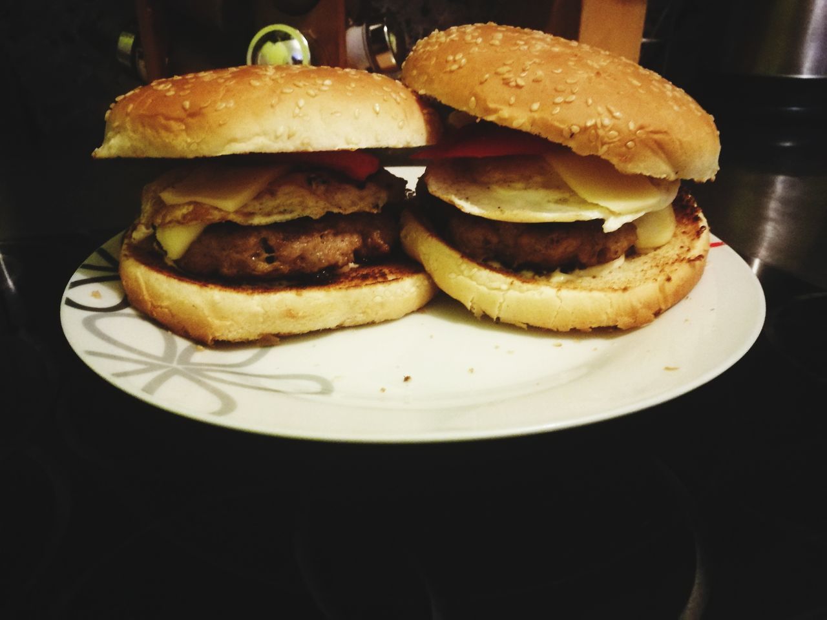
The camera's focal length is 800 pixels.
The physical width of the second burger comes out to 111 mm.
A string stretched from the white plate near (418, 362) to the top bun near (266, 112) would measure 98 mm.
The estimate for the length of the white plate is 218 mm.
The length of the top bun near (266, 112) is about 110 mm.
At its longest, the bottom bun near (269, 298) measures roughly 107 mm.
